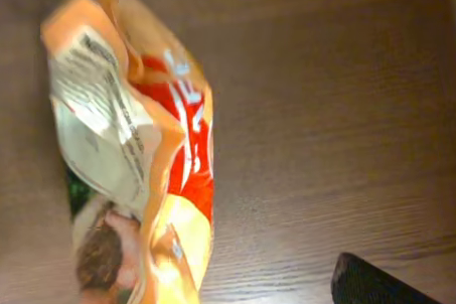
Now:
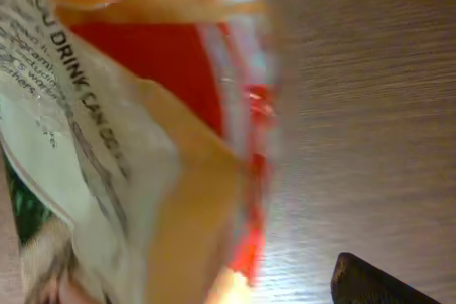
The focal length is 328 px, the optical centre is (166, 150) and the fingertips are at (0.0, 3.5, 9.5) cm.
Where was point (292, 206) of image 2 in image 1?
[250, 204]
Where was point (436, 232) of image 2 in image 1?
[355, 217]
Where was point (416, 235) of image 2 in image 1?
[341, 220]
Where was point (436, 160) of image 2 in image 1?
[347, 166]
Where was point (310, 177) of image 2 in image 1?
[259, 182]
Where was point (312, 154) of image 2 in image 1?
[259, 166]
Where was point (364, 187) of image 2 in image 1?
[299, 187]
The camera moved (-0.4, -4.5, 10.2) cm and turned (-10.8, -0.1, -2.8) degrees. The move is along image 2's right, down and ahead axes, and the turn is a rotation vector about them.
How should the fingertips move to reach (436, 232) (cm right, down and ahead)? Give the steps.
Match in image 1: (355, 217)
Lens distortion: small
Without the rotation = (355, 217) rotated by (10.8, 0.1, 2.8) degrees = (350, 163)
Disparity in x = 350 - 436 = -86 px
Pixels from centre = 350 - 166 = 184 px
Depth = (focal length * move right - pixels from centre * move ahead) / disparity = (328 * (-0.4) - 184 * 10.2) / (-86) = (-131.2 - 1876.8) / (-86) = -2008 / (-86) = 23.3 cm
Right of the camera ~ 19.5 cm
Down from the camera ~ 5.9 cm
From the fingertips = (right, down, depth) - fingertips = (19.5, 5.9, 23.3) - (0.0, 3.5, 9.5) = (19.5, 2.4, 13.8) cm
Between the fingers? no
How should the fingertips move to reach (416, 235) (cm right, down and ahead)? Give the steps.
Match in image 1: (341, 220)
Lens distortion: small
Without the rotation = (341, 220) rotated by (10.8, 0.1, 2.8) degrees = (335, 165)
Disparity in x = 335 - 416 = -81 px
Pixels from centre = 335 - 166 = 169 px
Depth = (focal length * move right - pixels from centre * move ahead) / disparity = (328 * (-0.4) - 169 * 10.2) / (-81) = (-131.2 - 1723.8) / (-81) = -1855 / (-81) = 22.9 cm
Right of the camera ~ 17.7 cm
Down from the camera ~ 5.9 cm
From the fingertips = (right, down, depth) - fingertips = (17.7, 5.9, 22.9) - (0.0, 3.5, 9.5) = (17.7, 2.4, 13.4) cm
Between the fingers? no
